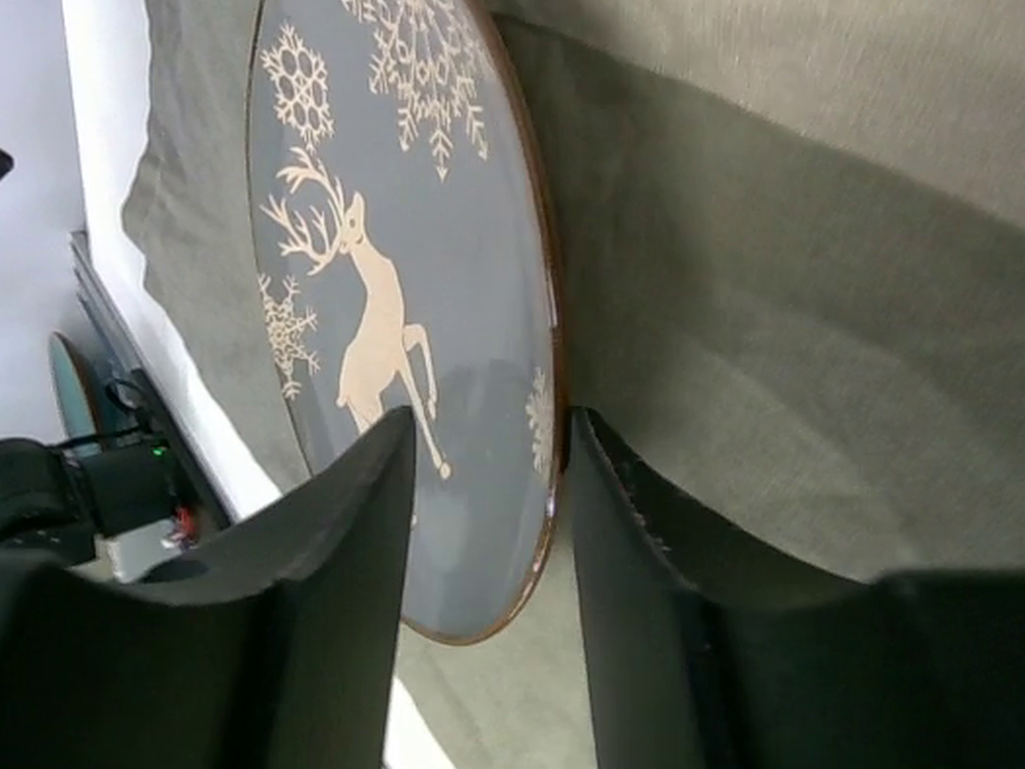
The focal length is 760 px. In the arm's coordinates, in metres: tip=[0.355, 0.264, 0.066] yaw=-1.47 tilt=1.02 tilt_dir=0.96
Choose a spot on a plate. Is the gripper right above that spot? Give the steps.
Plate: at (405, 241)
Where the gripper would land: (636, 379)
Offset right in the image ≈ -0.081 m
Offset up in the image ≈ 0.023 m
Image right, in the arm's axes = (cos(yaw), sin(yaw)) = (cos(-1.47), sin(-1.47)) = (0.101, -0.995)
Image up, in the arm's axes = (-sin(yaw), cos(yaw)) = (0.995, 0.101)
Move = offset right × image right + offset up × image up = -0.081 × (0.101, -0.995) + 0.023 × (0.995, 0.101) = (0.015, 0.083) m
Goal = tip + move = (0.355, 0.264) + (0.015, 0.083) = (0.370, 0.347) m
Length of the move = √(0.015² + 0.083²) = 0.084 m
Lined up (within 0.02 m)? 0.084 ≥ 0.02, so no
